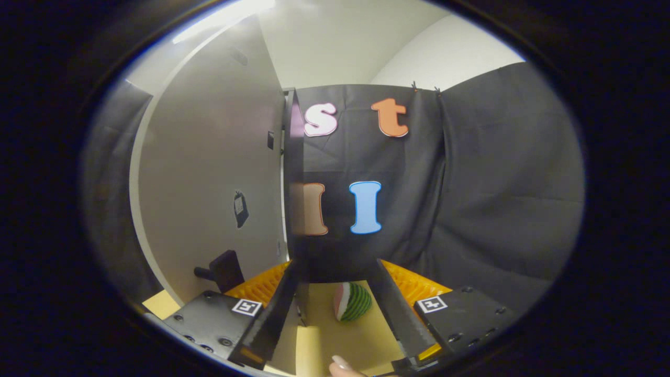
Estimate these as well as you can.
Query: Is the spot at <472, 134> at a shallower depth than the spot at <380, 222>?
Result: yes
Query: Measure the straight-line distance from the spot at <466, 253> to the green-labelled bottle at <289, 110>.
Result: no green-labelled bottle in this image
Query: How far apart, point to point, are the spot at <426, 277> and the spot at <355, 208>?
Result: 58.3 centimetres
